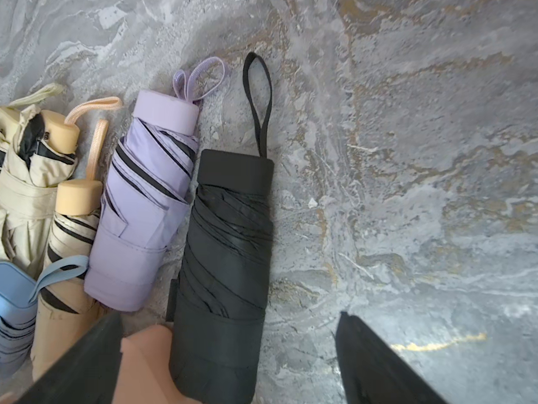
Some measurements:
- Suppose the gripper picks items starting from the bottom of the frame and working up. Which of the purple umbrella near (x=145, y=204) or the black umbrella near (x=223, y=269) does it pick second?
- the purple umbrella
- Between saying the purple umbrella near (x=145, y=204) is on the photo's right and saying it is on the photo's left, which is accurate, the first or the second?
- the second
